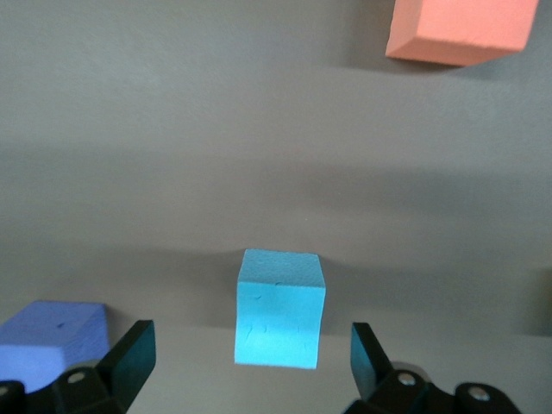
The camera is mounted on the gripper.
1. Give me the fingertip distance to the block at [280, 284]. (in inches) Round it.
2
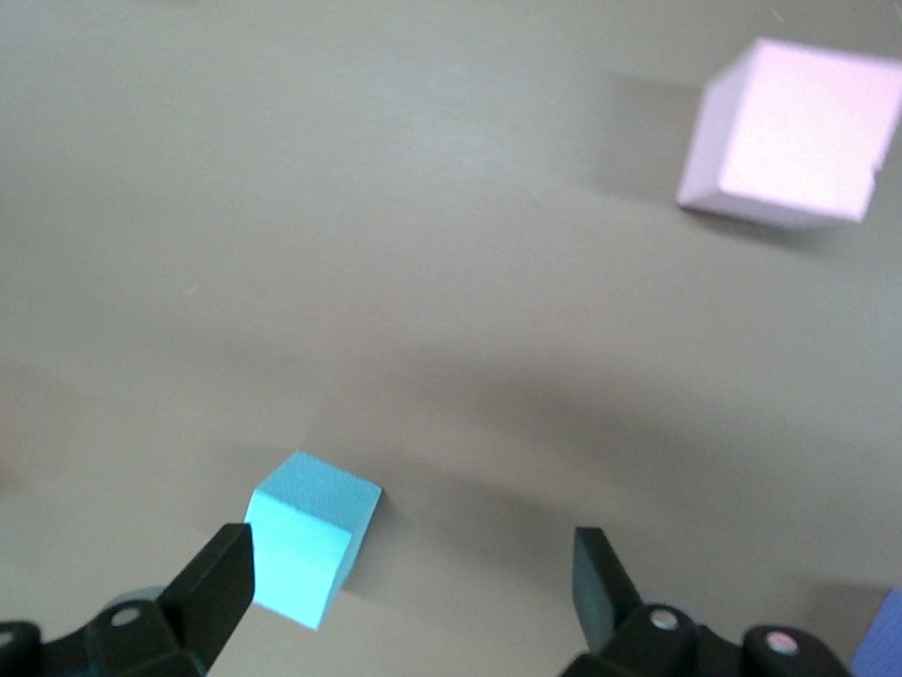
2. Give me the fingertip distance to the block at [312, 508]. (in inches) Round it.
6
